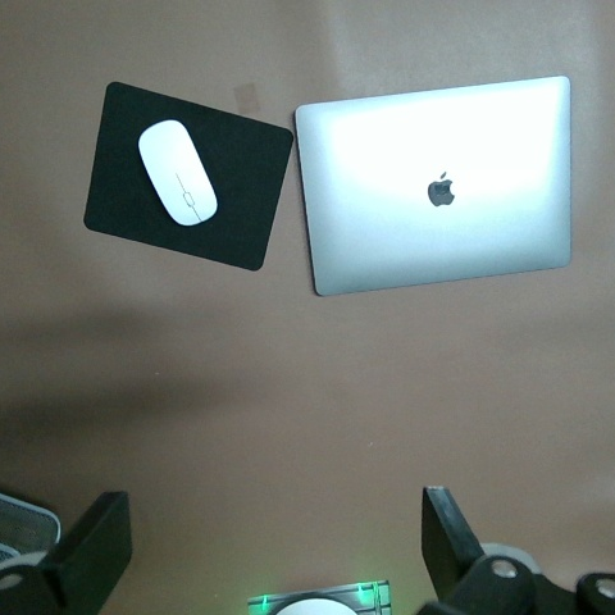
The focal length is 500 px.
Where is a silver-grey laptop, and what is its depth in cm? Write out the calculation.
Pixel: (443, 185)
Opposite edges: (305, 201), (569, 171)
Span in pixels = sqrt((569 - 305)**2 + (201 - 171)**2) = 266 px
Physical span ~ 30.1 cm
Depth = focal length * physical span / span in pixels = 500 * 30.1 / 266 = 56.6 cm
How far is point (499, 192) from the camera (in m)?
0.56
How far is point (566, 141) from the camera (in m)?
0.55
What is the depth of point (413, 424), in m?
0.63
